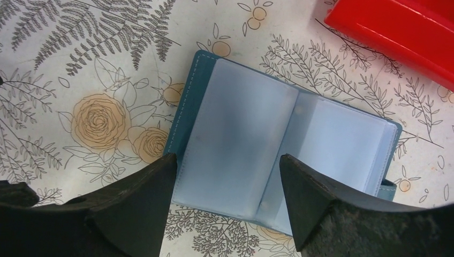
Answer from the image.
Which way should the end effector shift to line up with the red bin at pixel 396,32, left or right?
right
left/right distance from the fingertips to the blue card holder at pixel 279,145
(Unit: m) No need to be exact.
right: 0.04 m
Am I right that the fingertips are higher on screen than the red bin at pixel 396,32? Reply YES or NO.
NO
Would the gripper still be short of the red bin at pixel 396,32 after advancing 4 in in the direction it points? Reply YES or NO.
NO
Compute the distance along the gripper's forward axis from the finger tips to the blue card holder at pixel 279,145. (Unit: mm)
approx. 13 mm
